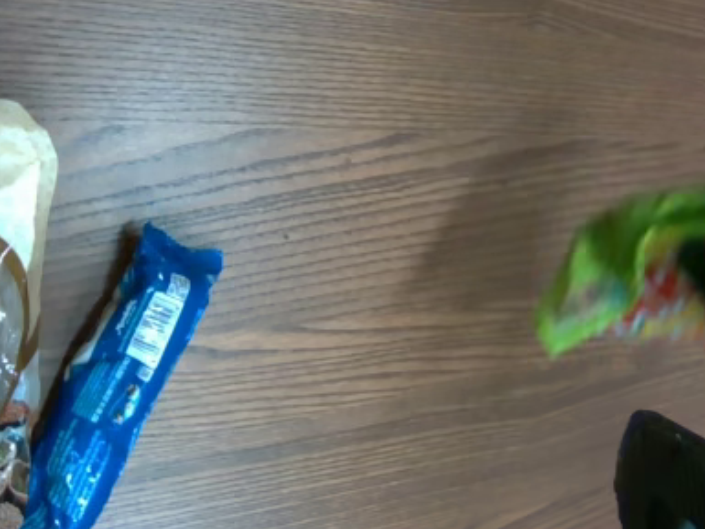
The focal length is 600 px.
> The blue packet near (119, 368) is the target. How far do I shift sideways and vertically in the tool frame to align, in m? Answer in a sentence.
Aligning the claw with the blue packet near (119, 368) in gripper coordinates takes 0.085 m to the left and 0.116 m down.
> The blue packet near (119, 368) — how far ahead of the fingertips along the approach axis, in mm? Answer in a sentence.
Ignoring sideways offset, the blue packet near (119, 368) is ahead of the fingertips along the tool axis by 162 mm.
